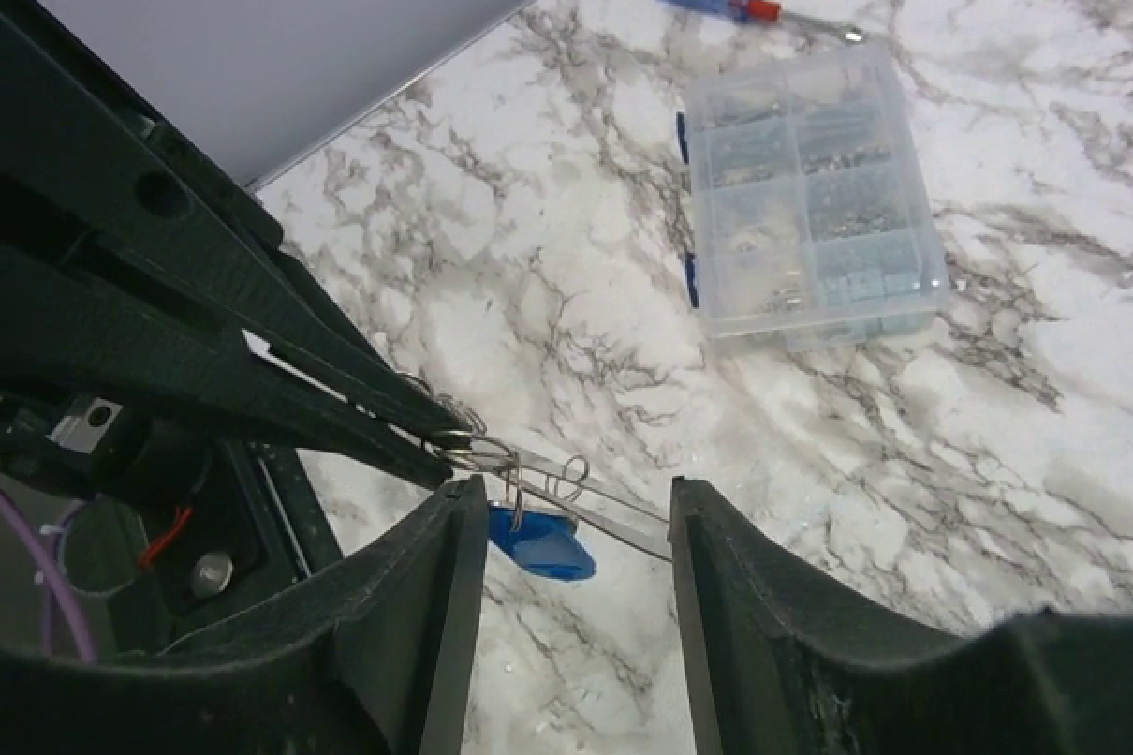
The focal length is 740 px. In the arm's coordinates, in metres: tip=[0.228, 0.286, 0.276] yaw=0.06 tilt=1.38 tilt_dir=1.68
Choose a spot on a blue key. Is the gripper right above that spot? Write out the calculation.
Blue key: at (542, 547)
Going straight down, the gripper lands at: (718, 681)
Offset right in the image ≈ -0.020 m
Offset up in the image ≈ 0.003 m
Image right, in the arm's axes = (cos(yaw), sin(yaw)) = (cos(0.06), sin(0.06)) = (0.998, 0.060)
Image up, in the arm's axes = (-sin(yaw), cos(yaw)) = (-0.060, 0.998)
Move = offset right × image right + offset up × image up = -0.020 × (0.998, 0.060) + 0.003 × (-0.060, 0.998) = (-0.020, 0.002) m
New position = tip + move = (0.228, 0.286) + (-0.020, 0.002) = (0.208, 0.288) m
Distance to move = √((-0.020)² + 0.002²) = 0.02010 m
Lined up (within 0.02 m)? 0.02010 ≥ 0.02, so no
